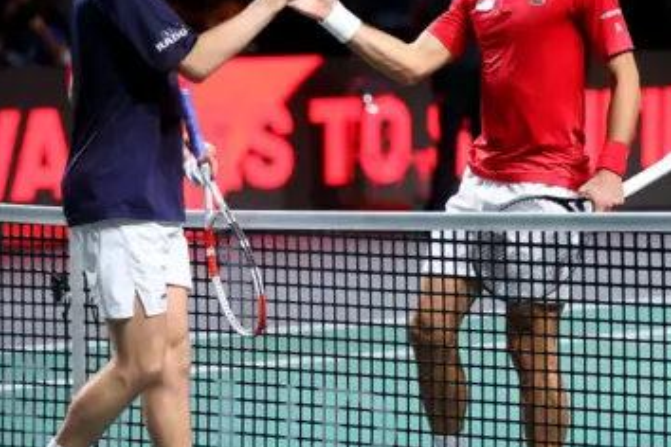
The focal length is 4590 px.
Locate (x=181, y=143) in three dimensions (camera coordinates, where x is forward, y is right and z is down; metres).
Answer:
(12.88, -0.43, -0.23)

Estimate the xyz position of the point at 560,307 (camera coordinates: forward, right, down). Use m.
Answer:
(13.42, 0.66, 0.25)

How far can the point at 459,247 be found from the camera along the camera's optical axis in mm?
13738

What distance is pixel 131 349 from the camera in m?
12.6

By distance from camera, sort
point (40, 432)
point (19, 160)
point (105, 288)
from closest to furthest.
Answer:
point (105, 288) < point (40, 432) < point (19, 160)

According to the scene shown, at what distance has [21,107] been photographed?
29.9 metres

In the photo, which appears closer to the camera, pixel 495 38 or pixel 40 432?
pixel 495 38

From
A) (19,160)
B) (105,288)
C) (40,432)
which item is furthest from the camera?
(19,160)

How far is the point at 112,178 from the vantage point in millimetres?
12564

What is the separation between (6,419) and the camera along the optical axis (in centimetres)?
1820

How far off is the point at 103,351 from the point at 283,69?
1111 centimetres

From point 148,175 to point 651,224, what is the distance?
54.6 inches

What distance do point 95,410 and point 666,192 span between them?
2217 cm

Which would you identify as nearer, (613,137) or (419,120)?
(613,137)

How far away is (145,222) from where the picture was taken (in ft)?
41.4

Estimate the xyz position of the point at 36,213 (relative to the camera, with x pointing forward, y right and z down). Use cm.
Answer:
(1439, -94, -3)

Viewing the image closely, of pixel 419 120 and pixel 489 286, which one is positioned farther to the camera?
pixel 419 120

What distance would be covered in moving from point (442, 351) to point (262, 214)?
2.42 feet

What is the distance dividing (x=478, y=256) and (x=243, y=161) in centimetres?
1771

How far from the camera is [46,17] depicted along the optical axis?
32.8m

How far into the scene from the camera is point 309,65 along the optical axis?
3201 centimetres

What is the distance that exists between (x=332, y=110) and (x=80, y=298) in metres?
17.2

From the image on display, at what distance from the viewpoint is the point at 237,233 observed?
1293 centimetres
